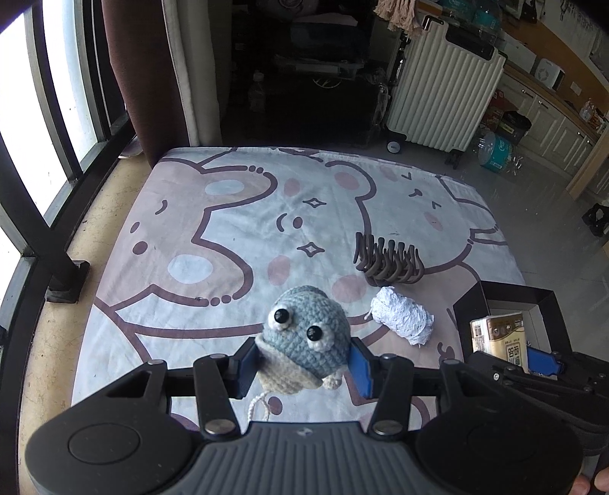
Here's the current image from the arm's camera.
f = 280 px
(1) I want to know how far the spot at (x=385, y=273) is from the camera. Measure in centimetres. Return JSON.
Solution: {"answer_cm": 34.2}
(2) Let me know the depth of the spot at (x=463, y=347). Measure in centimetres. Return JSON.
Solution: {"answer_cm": 33.9}
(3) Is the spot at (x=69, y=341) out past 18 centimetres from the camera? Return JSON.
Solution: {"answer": true}
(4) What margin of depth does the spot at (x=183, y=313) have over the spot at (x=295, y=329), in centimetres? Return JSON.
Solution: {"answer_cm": 19.2}
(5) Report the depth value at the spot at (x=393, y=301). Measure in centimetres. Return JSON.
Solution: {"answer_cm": 32.3}
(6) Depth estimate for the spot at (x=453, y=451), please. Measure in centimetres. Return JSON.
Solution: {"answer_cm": 4.8}
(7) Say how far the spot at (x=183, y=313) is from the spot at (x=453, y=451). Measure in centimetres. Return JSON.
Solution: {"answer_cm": 32.9}
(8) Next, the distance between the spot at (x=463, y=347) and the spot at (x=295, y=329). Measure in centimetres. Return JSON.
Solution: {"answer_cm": 31.4}
